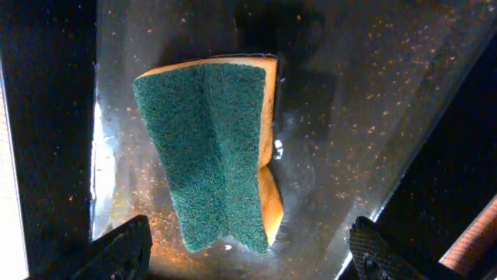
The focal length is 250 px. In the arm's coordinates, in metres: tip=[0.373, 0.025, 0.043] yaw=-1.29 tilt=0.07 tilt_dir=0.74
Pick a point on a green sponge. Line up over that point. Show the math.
Green sponge: pixel (199, 99)
Where the gripper would land: (249, 203)
Gap right in the image ≈ -0.020 m
Gap up in the image ≈ 0.044 m
Image right, in the arm's axes = (cos(yaw), sin(yaw)) = (cos(-1.29), sin(-1.29)) = (0.277, -0.961)
Image up, in the arm's axes = (-sin(yaw), cos(yaw)) = (0.961, 0.277)
Move = gap right × image right + gap up × image up = -0.020 × (0.277, -0.961) + 0.044 × (0.961, 0.277) = (0.037, 0.031) m
New position = tip + move = (0.373, 0.025) + (0.037, 0.031) = (0.410, 0.056) m
Length of the move = √(0.037² + 0.031²) = 0.048 m
Lined up already (within 0.02 m)? 0.048 ≥ 0.02, so no
